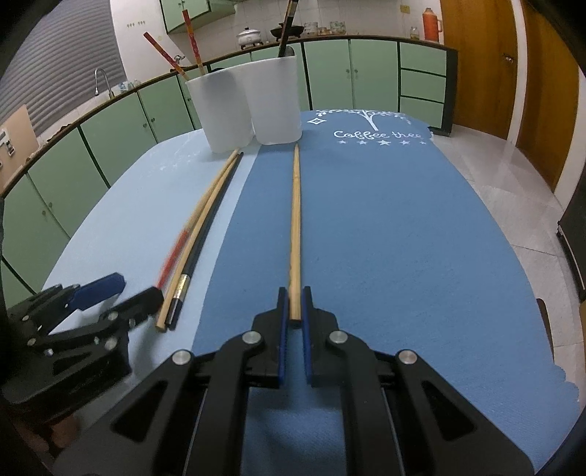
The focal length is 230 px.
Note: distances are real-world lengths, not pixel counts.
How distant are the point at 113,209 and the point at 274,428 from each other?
1.162 feet

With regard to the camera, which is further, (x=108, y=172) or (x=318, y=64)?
(x=318, y=64)

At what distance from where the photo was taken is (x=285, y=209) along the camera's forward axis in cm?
19.3

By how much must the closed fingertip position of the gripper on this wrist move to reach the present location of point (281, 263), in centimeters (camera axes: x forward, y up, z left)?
(2.5, 2.0, 1.0)

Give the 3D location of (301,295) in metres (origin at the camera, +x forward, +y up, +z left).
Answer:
(0.132, -0.034, -0.004)

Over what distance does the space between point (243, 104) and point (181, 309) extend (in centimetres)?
26.5

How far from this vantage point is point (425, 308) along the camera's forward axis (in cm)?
11.5

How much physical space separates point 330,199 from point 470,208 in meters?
0.140

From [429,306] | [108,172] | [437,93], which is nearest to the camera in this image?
[429,306]

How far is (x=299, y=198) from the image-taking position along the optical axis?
0.638 feet

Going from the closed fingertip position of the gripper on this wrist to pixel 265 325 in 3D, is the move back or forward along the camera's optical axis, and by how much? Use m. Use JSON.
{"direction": "back", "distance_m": 0.037}

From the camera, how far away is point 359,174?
217 millimetres

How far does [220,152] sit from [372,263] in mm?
275

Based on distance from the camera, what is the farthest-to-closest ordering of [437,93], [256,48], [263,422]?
1. [256,48]
2. [437,93]
3. [263,422]

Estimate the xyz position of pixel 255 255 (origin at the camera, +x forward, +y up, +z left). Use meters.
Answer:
(0.162, -0.011, 0.028)

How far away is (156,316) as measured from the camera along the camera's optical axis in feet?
0.428

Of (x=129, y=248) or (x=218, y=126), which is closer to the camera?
(x=129, y=248)

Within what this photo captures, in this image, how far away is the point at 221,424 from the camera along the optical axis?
0.041m

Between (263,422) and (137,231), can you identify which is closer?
(263,422)

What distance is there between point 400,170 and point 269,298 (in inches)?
7.40

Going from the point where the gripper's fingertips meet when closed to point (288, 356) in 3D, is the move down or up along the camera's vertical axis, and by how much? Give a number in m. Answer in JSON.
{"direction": "down", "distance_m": 0.027}

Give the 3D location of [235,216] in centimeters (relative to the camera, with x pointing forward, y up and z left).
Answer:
(19.6, 2.0, 5.2)

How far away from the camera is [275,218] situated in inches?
7.36

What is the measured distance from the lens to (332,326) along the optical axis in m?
0.092

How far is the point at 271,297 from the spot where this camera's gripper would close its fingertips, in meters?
0.017

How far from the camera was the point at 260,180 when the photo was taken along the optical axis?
23.2 centimetres

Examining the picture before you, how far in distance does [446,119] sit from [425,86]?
12.56 inches
